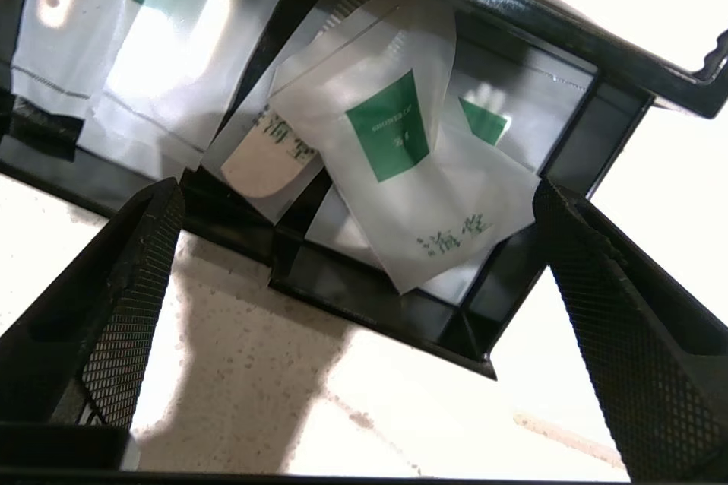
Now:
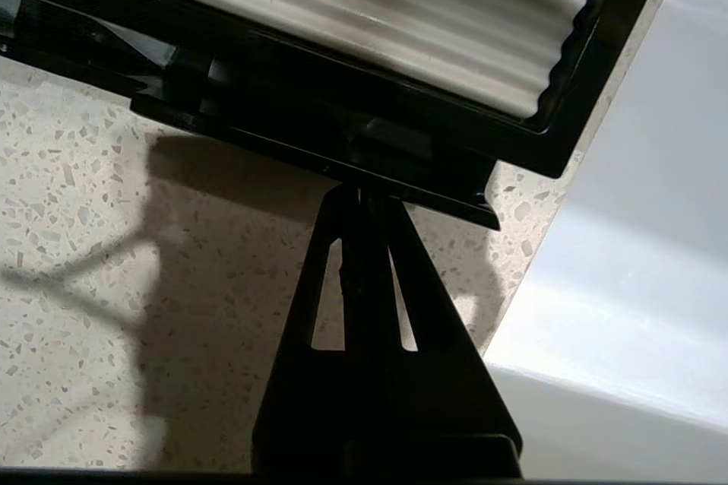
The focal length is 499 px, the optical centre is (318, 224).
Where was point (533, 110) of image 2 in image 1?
[701, 66]
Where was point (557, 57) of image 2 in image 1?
[723, 27]
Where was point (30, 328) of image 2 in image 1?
hidden
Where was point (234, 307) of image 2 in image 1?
hidden
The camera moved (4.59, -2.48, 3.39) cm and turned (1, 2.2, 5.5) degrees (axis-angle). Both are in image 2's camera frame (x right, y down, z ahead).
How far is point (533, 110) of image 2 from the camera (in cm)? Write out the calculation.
Match in image 1: (701, 66)
Lens distortion: small
With the camera's turn undone = (701, 66) rotated by (-1, -2.2, -5.5) degrees = (654, 46)
Disparity in x = 654 - 533 = 121 px
Pixels from centre = 654 - 318 = 336 px
Depth = (focal length * move right - pixels from centre * move ahead) / disparity = (499 * 4.59 - 336 * 3.39) / 121 = (2290.41 - 1139.04) / 121 = 1151.37 / 121 = 9.5 cm
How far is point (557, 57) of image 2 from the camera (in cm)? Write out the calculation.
Match in image 1: (723, 27)
Lens distortion: small
With the camera's turn undone = (723, 27) rotated by (-1, -2.2, -5.5) degrees = (670, 7)
Disparity in x = 670 - 557 = 113 px
Pixels from centre = 670 - 318 = 352 px
Depth = (focal length * move right - pixels from centre * move ahead) / disparity = (499 * 4.59 - 352 * 3.39) / 113 = (2290.41 - 1193.28) / 113 = 1097.13 / 113 = 9.7 cm
